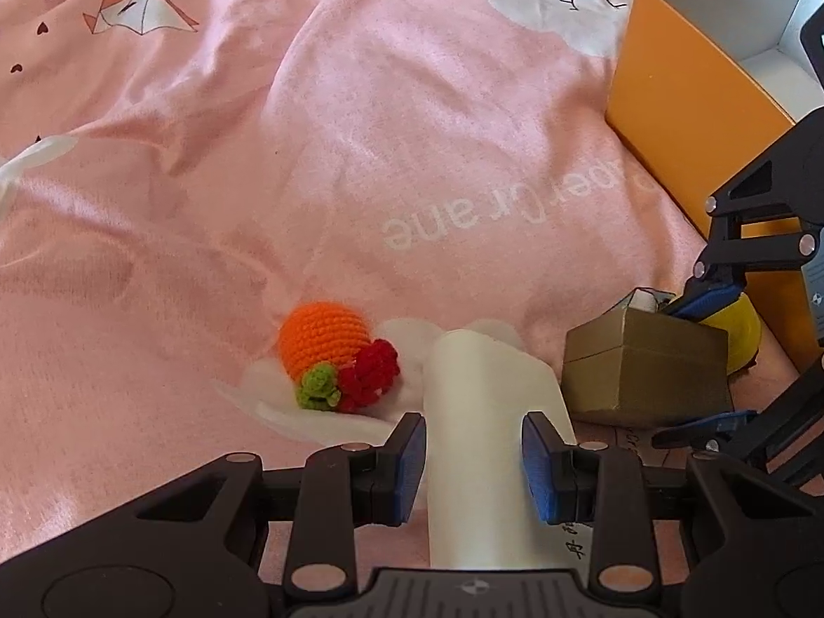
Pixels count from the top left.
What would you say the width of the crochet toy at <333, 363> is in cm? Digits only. 4.2
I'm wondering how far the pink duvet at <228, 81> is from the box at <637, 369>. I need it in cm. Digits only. 27.3
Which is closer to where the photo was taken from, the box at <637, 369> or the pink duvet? box
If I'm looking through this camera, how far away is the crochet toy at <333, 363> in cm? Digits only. 20.3
